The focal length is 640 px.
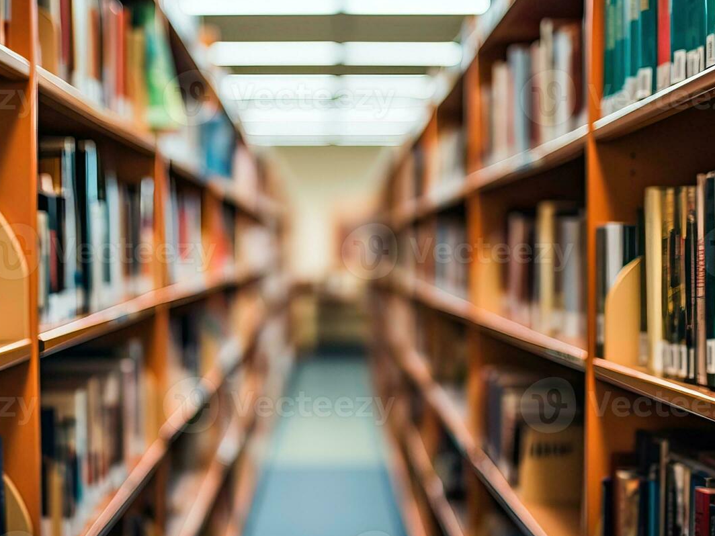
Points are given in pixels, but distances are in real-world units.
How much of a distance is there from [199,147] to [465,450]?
1.48 meters

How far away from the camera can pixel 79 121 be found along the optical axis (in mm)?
1211

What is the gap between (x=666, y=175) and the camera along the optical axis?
43.7 inches

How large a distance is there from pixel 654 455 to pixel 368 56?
363 cm

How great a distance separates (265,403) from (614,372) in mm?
3364

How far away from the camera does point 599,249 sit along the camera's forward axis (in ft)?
3.69

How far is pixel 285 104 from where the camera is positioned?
5.46m

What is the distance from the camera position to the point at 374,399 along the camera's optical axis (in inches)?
204

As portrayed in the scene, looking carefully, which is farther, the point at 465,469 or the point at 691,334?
the point at 465,469

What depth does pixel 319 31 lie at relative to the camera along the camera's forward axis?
12.3 ft

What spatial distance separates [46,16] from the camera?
3.74 ft

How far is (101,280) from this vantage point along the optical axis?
1.38 meters

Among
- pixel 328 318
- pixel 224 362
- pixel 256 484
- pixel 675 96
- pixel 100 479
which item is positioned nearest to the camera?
pixel 675 96

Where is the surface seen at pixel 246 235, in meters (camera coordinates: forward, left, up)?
(3.76, 0.66, 0.19)

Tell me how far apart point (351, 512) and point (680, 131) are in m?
2.59

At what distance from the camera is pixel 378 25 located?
363cm

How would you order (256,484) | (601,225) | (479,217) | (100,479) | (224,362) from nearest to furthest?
(601,225), (100,479), (479,217), (224,362), (256,484)

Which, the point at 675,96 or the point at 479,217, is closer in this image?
the point at 675,96

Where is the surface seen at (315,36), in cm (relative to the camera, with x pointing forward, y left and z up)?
(383, 25, 137)

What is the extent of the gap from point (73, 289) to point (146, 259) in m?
0.50

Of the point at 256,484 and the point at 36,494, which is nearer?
the point at 36,494

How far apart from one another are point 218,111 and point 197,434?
4.41 feet

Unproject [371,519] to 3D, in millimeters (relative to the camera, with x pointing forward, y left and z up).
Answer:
(3090, -62, -1210)
